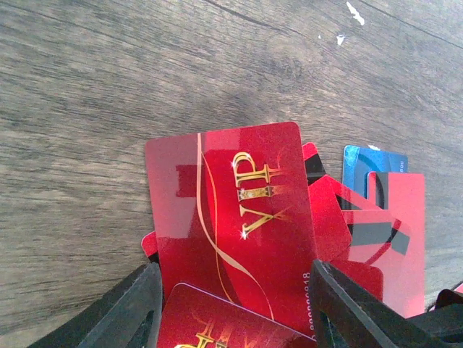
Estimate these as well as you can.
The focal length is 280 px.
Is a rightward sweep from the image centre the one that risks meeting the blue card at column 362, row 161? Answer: Yes.
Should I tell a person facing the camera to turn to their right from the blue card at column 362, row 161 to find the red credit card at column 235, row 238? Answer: Yes.
